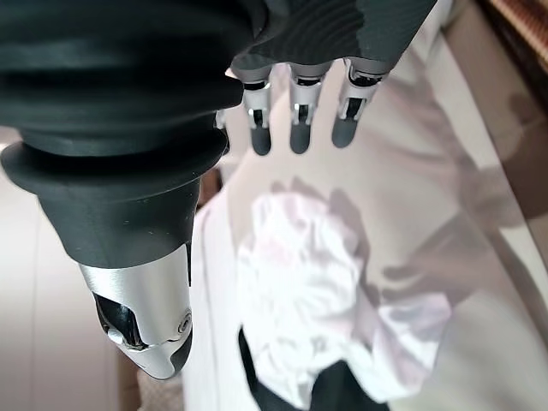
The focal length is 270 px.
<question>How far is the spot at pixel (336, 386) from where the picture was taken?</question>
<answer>Around 14.8 inches</answer>
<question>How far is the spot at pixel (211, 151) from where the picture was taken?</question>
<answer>Around 2.5 inches</answer>
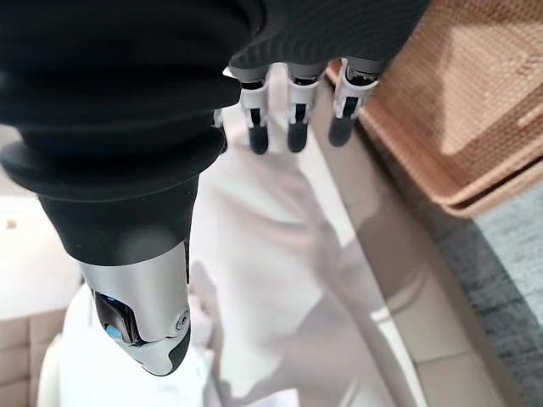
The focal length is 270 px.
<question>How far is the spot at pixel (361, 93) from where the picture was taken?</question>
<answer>Around 5.4 inches</answer>
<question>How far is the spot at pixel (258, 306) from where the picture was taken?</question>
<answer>Around 13.7 inches</answer>
